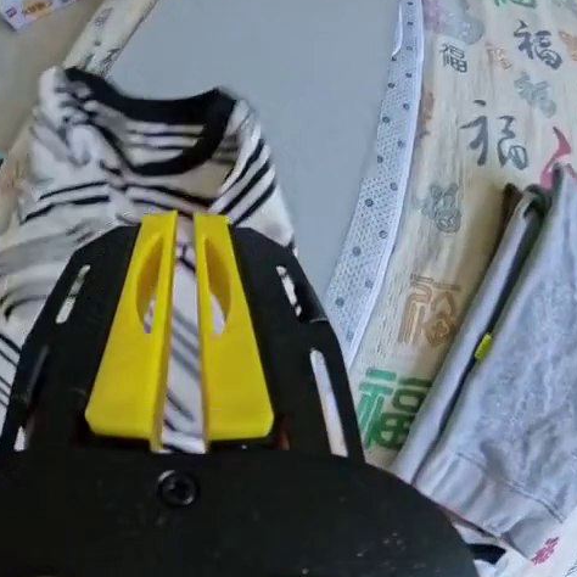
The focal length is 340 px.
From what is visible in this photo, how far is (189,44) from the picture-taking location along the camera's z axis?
2.444 ft

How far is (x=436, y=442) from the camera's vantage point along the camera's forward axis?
60.8 centimetres

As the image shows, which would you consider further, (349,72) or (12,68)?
(12,68)

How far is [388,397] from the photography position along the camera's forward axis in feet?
2.148

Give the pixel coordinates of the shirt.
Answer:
(123,167)

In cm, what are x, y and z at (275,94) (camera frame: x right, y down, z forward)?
(-0.9, -44.5, 72.1)

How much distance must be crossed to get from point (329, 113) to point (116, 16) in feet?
2.694

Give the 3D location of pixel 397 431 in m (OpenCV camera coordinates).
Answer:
(0.221, 0.274, 0.645)

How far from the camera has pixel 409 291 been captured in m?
0.684

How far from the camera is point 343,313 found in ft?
2.169

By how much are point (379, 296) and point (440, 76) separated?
0.584 meters

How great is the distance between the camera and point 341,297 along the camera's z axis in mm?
666

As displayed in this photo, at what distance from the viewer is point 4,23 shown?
1.650m

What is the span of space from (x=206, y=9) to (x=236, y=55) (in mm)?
235

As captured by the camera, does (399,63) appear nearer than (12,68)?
Yes

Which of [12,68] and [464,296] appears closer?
[464,296]

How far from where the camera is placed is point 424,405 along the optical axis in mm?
623

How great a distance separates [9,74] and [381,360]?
286.5 centimetres
